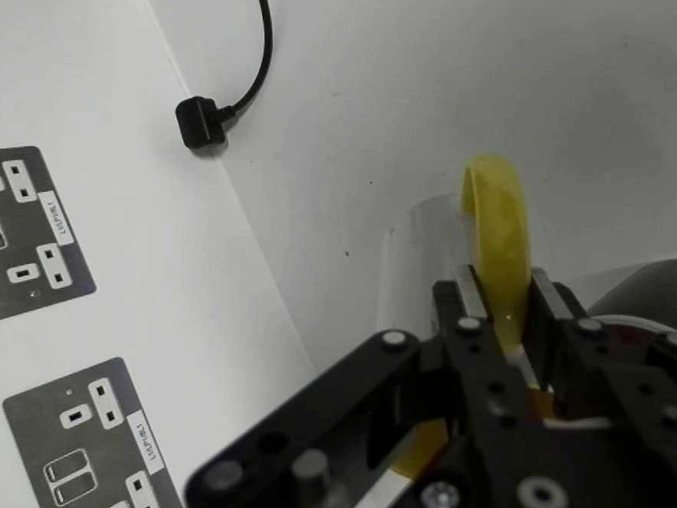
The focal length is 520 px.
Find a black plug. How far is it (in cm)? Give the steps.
Pixel: (199, 115)
Opposite edges: (179, 127), (234, 113)
Span in the image = √((234 - 179)² + (127 - 113)²) = 57 px
Real span ≈ 5.8 cm
Depth = focal length × real span / span in the image = 520 × 5.8 / 57 = 52.9 cm
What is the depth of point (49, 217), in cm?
45.2
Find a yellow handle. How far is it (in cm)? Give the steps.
Pixel: (493, 204)
Opposite edges: (482, 155), (521, 336)
Span in the image = √((521 - 482)² + (336 - 155)²) = 185 px
Real span ≈ 6.2 cm
Depth = focal length × real span / span in the image = 520 × 6.2 / 185 = 17.4 cm
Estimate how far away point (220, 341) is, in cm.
50.3
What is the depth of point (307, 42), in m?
0.444
